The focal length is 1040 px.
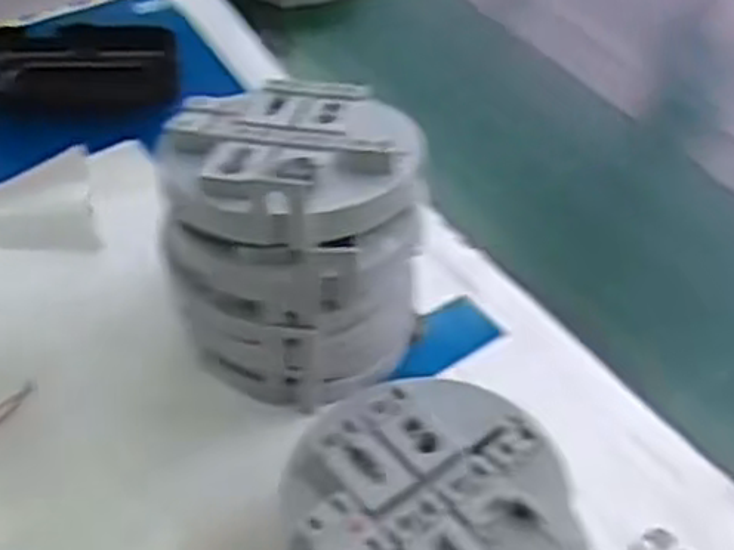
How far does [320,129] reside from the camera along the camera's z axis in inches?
16.10

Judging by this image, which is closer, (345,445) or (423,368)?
(345,445)

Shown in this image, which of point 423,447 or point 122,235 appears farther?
point 122,235

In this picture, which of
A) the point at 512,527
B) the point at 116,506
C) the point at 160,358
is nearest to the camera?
the point at 512,527

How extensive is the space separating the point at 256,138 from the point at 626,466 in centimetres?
21.2

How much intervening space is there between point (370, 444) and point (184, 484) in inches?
3.54

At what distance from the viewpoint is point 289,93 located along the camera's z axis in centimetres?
43.9

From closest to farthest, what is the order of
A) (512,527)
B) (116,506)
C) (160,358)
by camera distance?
(512,527) → (116,506) → (160,358)

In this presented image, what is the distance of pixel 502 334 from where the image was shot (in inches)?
19.51

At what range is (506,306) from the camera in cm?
50.8

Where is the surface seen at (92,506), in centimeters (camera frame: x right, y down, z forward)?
(-11.1, 9.4, 41.5)

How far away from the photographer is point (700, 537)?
0.427 m

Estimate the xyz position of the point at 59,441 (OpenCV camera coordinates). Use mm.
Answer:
(-130, 70, 433)

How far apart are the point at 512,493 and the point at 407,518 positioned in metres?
0.039

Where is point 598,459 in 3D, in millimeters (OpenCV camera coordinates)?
(100, 80, 455)

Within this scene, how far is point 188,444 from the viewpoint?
1.435 ft

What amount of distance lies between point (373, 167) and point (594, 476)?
0.557 ft

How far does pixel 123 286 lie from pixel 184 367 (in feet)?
0.186

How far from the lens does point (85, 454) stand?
0.430 metres

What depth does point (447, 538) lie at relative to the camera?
358 millimetres

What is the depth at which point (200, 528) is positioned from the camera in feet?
1.353

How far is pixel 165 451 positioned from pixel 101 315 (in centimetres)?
8.0

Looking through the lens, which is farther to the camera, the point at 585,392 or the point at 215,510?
the point at 585,392
